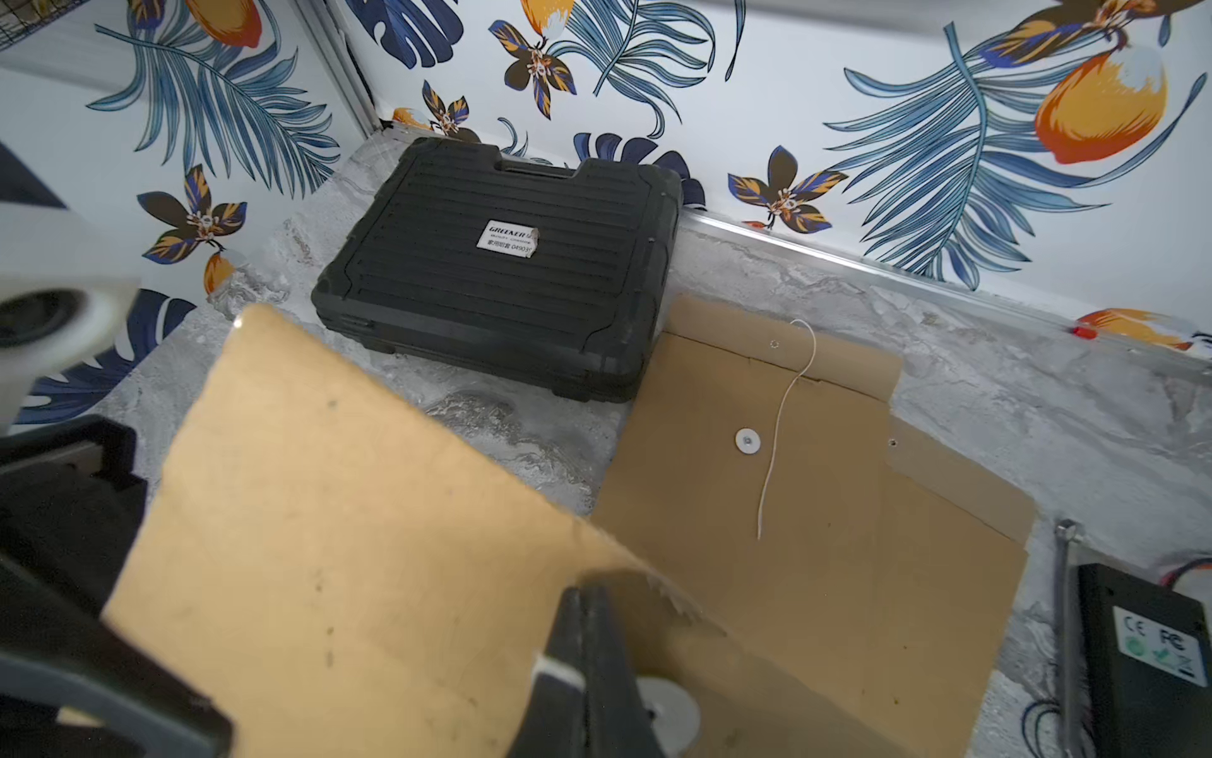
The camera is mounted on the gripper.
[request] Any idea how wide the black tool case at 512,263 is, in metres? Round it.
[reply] approximately 0.26 m
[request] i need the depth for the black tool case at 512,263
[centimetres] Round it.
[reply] approximately 46 cm
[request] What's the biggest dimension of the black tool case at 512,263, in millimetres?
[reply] approximately 364 mm
